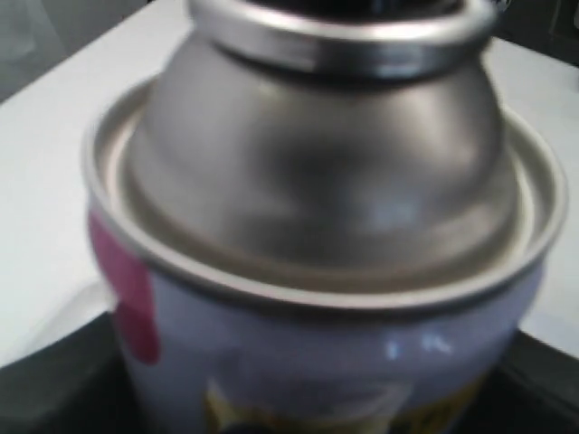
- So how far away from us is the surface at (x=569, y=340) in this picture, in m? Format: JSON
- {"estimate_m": 0.332}
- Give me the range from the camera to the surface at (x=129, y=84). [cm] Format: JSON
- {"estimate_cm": 46.8}
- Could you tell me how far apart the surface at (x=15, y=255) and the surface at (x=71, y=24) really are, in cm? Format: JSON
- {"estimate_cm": 50.2}
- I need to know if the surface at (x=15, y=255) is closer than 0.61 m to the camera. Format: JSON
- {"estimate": true}
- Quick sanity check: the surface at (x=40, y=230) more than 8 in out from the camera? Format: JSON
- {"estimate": true}
